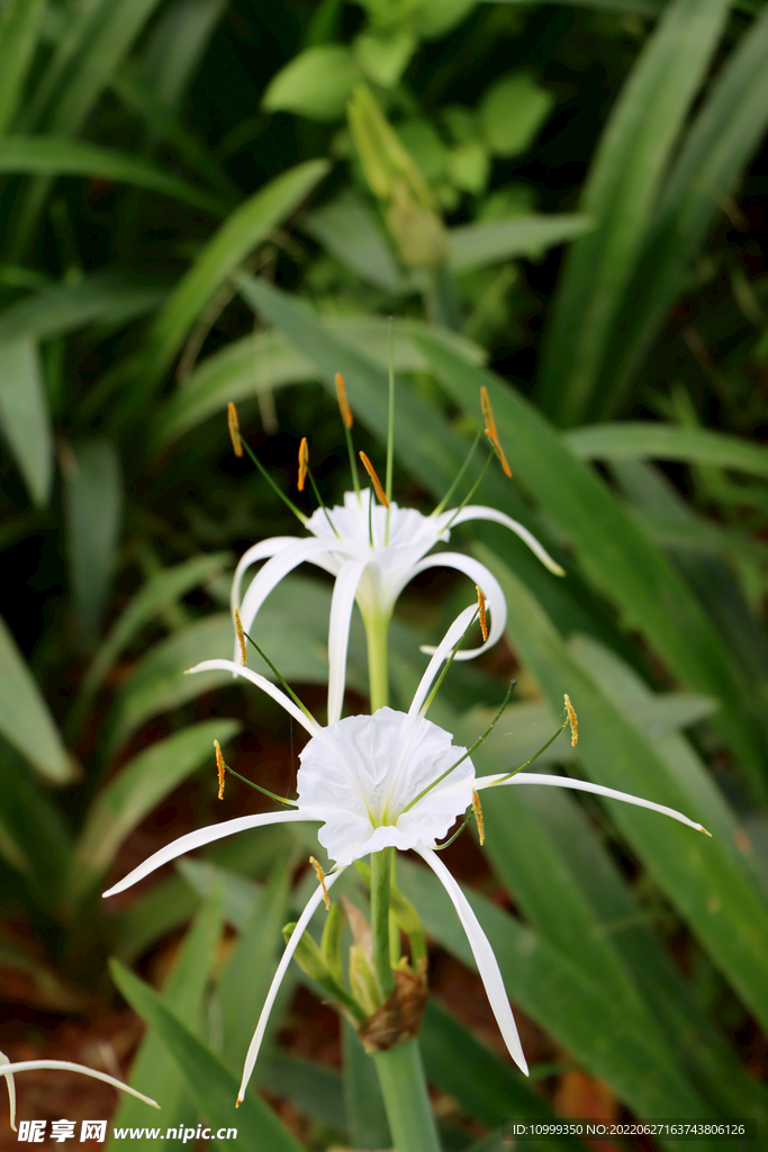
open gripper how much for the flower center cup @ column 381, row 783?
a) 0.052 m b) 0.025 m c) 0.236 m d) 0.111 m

a) 0.052 m

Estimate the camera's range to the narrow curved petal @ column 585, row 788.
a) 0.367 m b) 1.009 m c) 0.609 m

a) 0.367 m

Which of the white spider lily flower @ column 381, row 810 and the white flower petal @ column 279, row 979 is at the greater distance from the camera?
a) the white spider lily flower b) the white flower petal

a) the white spider lily flower

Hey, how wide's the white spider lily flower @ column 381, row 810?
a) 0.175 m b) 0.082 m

a) 0.175 m

